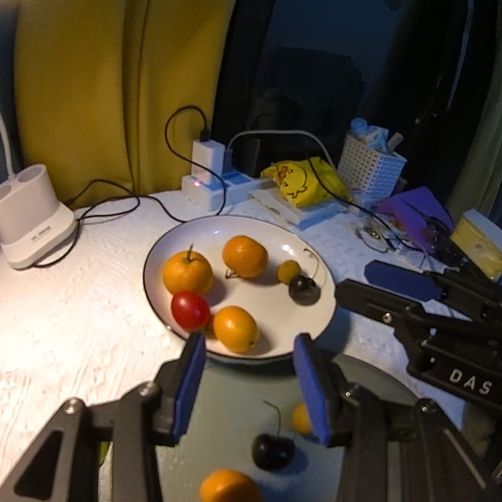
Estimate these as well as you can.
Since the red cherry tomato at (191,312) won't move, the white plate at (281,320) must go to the left in the image to meet it.
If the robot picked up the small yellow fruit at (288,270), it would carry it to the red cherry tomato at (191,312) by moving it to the left in the frame.
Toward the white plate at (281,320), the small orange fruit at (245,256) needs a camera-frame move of 1.3 inches right, 2.3 inches down and 0.0 inches back.
